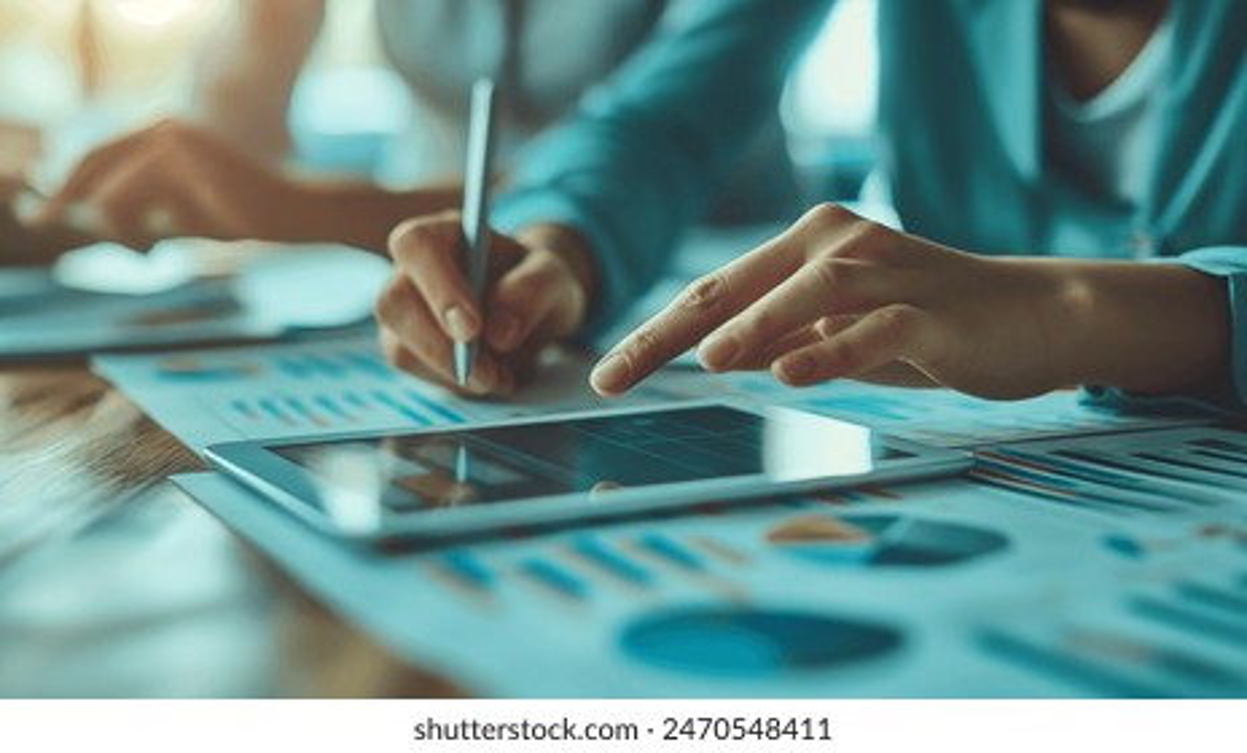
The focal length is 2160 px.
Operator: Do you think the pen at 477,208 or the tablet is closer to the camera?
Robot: The tablet
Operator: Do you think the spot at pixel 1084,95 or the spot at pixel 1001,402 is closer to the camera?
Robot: The spot at pixel 1001,402
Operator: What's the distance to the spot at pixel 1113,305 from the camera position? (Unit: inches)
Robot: 29.8 inches
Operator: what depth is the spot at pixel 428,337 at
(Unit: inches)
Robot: 32.4 inches
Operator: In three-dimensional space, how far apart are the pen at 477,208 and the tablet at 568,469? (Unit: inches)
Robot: 7.5 inches
